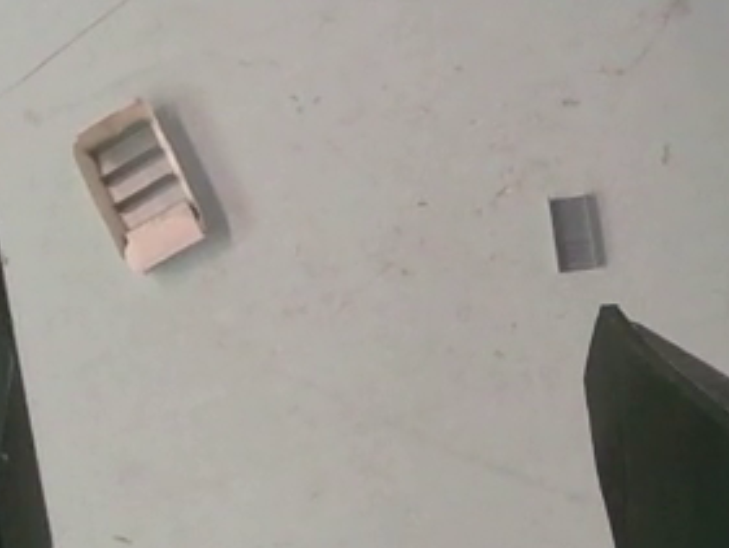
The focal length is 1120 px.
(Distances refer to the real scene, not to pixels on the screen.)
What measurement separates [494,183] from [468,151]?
1.5 centimetres

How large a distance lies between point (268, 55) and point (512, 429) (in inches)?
6.58

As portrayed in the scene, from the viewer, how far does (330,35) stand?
1.383 ft

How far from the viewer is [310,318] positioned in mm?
393

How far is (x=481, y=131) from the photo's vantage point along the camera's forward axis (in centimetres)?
40.0

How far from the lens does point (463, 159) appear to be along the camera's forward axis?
0.398 meters

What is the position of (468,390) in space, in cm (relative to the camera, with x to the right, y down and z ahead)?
(3.4, 3.8, 37.6)

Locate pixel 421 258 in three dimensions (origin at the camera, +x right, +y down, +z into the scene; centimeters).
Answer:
(1.9, -0.6, 39.1)

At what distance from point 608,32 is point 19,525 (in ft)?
0.901

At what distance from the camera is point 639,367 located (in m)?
0.129

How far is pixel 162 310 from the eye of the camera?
1.325ft

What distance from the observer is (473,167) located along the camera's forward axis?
397mm

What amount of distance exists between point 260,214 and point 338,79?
0.193 ft

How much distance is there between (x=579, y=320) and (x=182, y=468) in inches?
5.65

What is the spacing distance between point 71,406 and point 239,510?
7.4 cm

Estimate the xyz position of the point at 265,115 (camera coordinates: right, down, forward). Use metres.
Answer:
(-0.038, -0.060, 0.417)

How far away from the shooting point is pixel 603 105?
393 millimetres

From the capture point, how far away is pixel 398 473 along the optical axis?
37.3 centimetres
